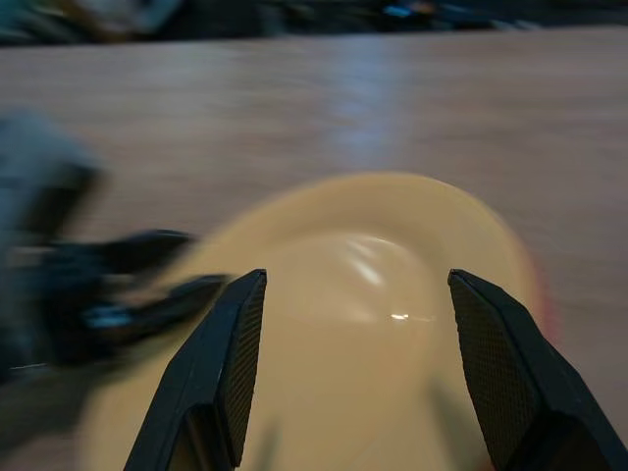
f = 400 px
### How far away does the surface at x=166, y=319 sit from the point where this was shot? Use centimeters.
20.5 cm

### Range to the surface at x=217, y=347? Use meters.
0.075 m

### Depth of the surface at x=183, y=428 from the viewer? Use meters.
0.064 m

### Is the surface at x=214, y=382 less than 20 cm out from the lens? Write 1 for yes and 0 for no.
1

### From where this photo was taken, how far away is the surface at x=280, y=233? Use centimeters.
22.3 cm

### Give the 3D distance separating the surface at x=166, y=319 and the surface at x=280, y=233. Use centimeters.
7.5 cm

